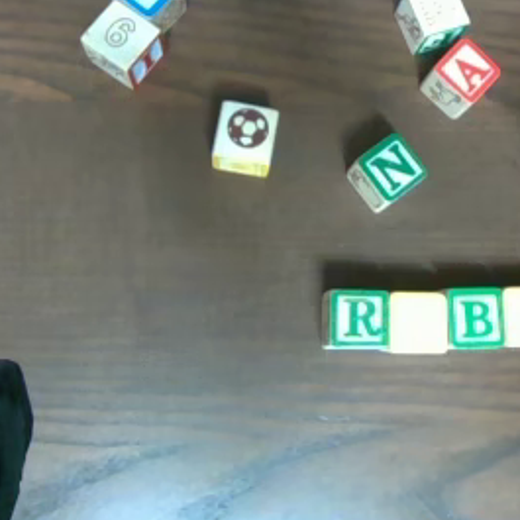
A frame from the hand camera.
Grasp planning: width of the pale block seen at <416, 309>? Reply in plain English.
Edge to edge, the pale block seen at <416, 309> spans 1.2 inches.

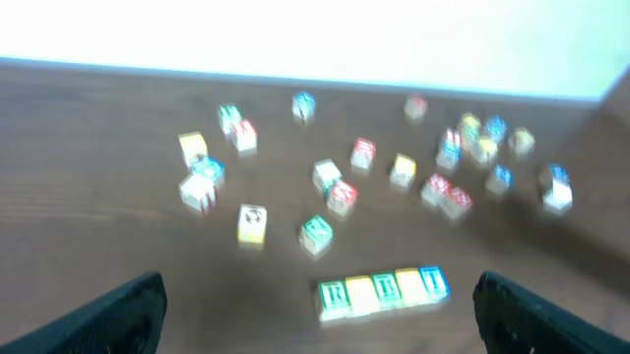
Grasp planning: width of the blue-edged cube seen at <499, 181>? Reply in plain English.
Edge to edge, the blue-edged cube seen at <499, 181> spans 1.5 inches.

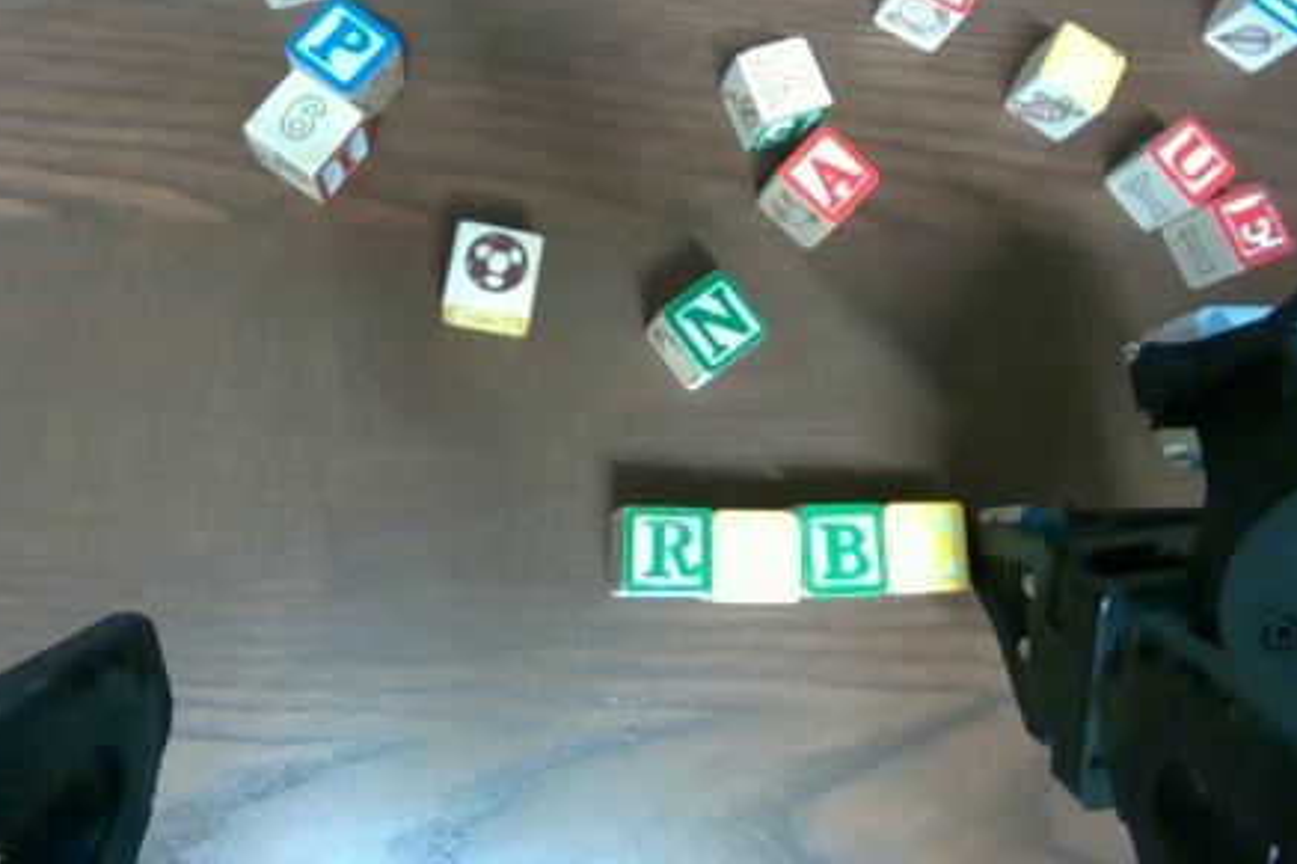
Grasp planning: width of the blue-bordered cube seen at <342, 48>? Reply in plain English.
Edge to edge, the blue-bordered cube seen at <342, 48> spans 1.5 inches.

